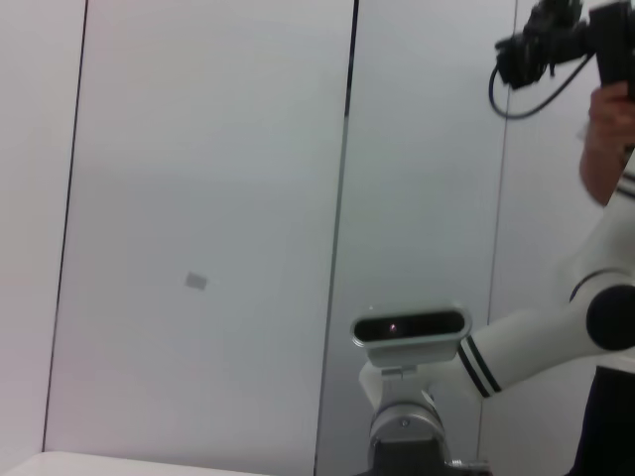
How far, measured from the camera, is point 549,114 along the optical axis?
0.916 meters

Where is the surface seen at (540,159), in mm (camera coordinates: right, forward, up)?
(345, 916, 123)

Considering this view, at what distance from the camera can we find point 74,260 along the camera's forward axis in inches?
32.88

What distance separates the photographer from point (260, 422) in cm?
86.2

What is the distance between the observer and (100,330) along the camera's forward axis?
839mm

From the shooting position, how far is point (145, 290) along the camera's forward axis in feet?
2.777

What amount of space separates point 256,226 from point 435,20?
0.401 metres

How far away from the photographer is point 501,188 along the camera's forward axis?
35.78 inches

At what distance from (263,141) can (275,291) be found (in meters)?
0.215

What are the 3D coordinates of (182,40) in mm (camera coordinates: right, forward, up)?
(-180, 850, 281)

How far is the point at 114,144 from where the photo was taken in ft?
2.759

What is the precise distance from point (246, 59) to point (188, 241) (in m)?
0.272

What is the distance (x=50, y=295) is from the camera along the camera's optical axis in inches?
31.97

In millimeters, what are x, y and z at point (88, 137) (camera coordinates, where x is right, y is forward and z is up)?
(-305, 837, 142)

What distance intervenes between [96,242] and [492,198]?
1.886 feet

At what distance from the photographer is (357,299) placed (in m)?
0.884

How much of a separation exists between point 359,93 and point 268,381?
436 mm

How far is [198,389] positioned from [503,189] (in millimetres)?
532
